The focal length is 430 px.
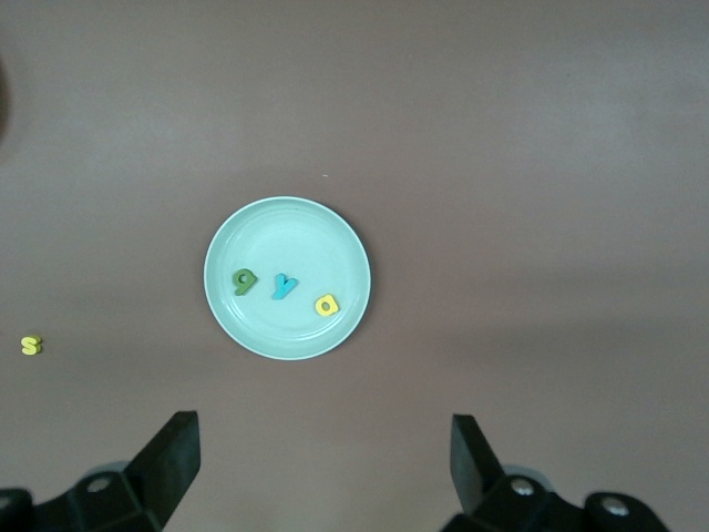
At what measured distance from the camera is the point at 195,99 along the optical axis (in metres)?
0.50

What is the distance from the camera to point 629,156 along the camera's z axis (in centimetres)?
49.2

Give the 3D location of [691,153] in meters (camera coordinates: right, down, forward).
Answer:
(0.385, -0.132, 0.489)

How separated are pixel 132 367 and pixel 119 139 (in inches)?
11.46

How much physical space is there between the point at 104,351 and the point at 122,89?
331mm

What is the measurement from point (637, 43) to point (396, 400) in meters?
0.50

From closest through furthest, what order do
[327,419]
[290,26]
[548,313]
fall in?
1. [290,26]
2. [548,313]
3. [327,419]

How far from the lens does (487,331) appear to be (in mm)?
536

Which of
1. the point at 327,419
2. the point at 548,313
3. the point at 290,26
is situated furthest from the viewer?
the point at 327,419

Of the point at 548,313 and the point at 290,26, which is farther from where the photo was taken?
the point at 548,313

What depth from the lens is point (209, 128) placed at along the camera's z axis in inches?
19.75

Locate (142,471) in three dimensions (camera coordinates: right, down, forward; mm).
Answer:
(-57, 54, 113)

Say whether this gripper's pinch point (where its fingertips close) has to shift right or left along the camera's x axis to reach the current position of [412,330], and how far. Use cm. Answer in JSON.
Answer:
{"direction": "right", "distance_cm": 8.0}

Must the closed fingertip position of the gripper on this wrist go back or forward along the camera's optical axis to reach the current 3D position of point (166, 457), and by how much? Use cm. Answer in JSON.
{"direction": "back", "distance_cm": 4.0}

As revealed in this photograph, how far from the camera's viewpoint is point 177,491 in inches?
5.20

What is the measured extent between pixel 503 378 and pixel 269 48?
0.49 meters

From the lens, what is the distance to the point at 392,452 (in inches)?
22.53

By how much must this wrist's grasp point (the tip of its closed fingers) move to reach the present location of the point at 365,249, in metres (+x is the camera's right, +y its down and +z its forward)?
(0.020, -0.080, 0.334)

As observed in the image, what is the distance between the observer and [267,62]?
19.14 inches

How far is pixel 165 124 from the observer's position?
503 mm

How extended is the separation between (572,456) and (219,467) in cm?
47.5

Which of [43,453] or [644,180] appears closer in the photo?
[644,180]

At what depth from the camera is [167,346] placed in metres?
0.56

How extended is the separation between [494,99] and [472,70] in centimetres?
4.1

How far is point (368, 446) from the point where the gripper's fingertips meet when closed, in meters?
0.45

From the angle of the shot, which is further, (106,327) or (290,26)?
(106,327)

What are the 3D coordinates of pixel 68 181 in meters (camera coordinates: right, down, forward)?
(-0.354, -0.106, 0.519)
